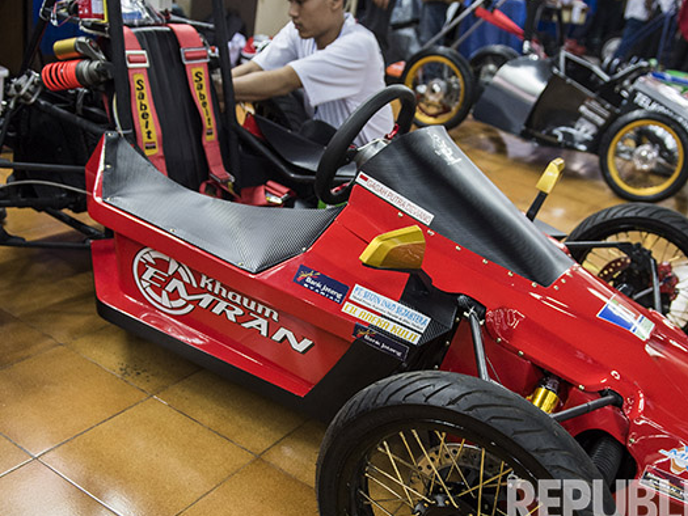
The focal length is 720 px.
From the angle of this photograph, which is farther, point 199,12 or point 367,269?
point 199,12

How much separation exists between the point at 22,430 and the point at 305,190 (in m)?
1.42

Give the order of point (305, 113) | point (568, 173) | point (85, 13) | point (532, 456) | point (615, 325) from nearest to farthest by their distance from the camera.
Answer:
point (532, 456)
point (615, 325)
point (85, 13)
point (305, 113)
point (568, 173)

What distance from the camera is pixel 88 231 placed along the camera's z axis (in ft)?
9.03

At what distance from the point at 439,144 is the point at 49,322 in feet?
5.19

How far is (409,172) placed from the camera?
2.03 m

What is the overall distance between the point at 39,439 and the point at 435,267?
1245mm

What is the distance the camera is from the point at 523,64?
5.98m

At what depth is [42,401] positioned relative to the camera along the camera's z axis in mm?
2263

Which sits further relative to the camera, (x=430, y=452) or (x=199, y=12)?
(x=199, y=12)

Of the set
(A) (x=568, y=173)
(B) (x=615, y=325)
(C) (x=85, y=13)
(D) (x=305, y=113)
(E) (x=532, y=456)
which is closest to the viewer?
(E) (x=532, y=456)

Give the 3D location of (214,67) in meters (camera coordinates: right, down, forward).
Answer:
(-0.52, -0.76, 2.97)

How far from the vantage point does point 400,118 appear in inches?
95.6

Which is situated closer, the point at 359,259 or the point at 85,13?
the point at 359,259

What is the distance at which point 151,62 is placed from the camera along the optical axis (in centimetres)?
265

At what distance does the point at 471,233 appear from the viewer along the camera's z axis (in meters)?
2.00

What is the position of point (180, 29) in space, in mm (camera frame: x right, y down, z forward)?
(-611, -854, 2784)

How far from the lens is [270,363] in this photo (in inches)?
85.0

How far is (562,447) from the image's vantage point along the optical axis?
1370mm

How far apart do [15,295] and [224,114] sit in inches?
42.2

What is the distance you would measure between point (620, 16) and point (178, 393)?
12.9 metres

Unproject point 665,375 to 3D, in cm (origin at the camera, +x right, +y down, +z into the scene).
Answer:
(86, 31, 187)

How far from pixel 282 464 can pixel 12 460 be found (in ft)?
2.45
